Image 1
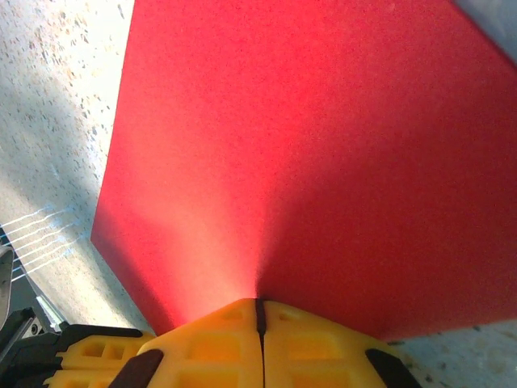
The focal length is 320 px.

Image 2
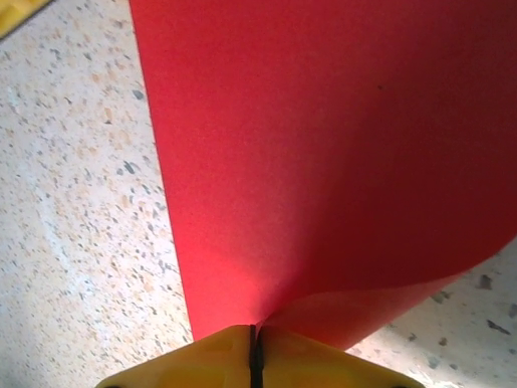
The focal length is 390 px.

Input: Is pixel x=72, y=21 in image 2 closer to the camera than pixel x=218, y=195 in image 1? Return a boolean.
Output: false
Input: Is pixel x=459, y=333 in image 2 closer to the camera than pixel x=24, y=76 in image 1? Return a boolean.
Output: true
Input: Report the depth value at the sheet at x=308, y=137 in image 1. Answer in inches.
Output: around 2.3 inches
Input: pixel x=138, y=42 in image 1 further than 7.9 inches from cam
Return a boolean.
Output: false
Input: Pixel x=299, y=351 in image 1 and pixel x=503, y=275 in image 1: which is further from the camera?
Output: pixel x=299, y=351 in image 1
